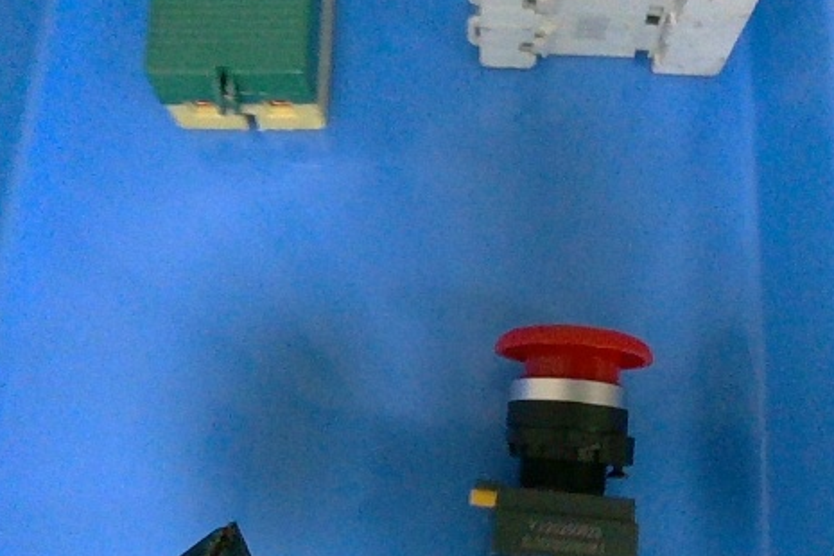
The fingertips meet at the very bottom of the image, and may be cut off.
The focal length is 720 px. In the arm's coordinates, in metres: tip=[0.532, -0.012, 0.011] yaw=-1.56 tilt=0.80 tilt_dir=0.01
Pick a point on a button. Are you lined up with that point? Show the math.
Button: pixel (562, 483)
Where the gripper would land, going straight down: (499, 551)
Gap right in the image ≈ 0.014 m
Gap up in the image ≈ 0.015 m
Image right, in the arm's axes = (cos(yaw), sin(yaw)) = (cos(-1.56), sin(-1.56)) = (0.011, -1.000)
Image up, in the arm's axes = (-sin(yaw), cos(yaw)) = (1.000, 0.011)
Move = gap right * image right + gap up * image up = 0.014 * (0.011, -1.000) + 0.015 * (1.000, 0.011) = (0.015, -0.014) m
Target = tip + move = (0.532, -0.012) + (0.015, -0.014) = (0.547, -0.026) m
Distance to move = sqrt(0.015^2 + (-0.014)^2) = 0.021 m
Lined up (within 0.02 m)? 0.021 >= 0.02, so no
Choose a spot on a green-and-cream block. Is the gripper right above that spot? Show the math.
Green-and-cream block: pixel (239, 33)
Where the gripper would land, going straight down: (499, 551)
Gap right in the image ≈ -0.068 m
Gap up in the image ≈ 0.129 m
Image right, in the arm's axes = (cos(yaw), sin(yaw)) = (cos(-1.56), sin(-1.56)) = (0.011, -1.000)
Image up, in the arm's axes = (-sin(yaw), cos(yaw)) = (1.000, 0.011)
Move = gap right * image right + gap up * image up = -0.068 * (0.011, -1.000) + 0.129 * (1.000, 0.011) = (0.128, 0.069) m
Target = tip + move = (0.532, -0.012) + (0.128, 0.069) = (0.660, 0.057) m
Distance to move = sqrt(0.128^2 + 0.069^2) = 0.145 m
Lined up (within 0.02 m)? 0.145 >= 0.02, so no
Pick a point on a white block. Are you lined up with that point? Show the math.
White block: pixel (614, 8)
Where the gripper would land, going straight down: (499, 551)
Gap right in the image ≈ 0.031 m
Gap up in the image ≈ 0.145 m
Image right, in the arm's axes = (cos(yaw), sin(yaw)) = (cos(-1.56), sin(-1.56)) = (0.011, -1.000)
Image up, in the arm's axes = (-sin(yaw), cos(yaw)) = (1.000, 0.011)
Move = gap right * image right + gap up * image up = 0.031 * (0.011, -1.000) + 0.145 * (1.000, 0.011) = (0.145, -0.029) m
Target = tip + move = (0.532, -0.012) + (0.145, -0.029) = (0.677, -0.041) m
Distance to move = sqrt(0.145^2 + (-0.029)^2) = 0.148 m
Lined up (within 0.02 m)? 0.148 >= 0.02, so no
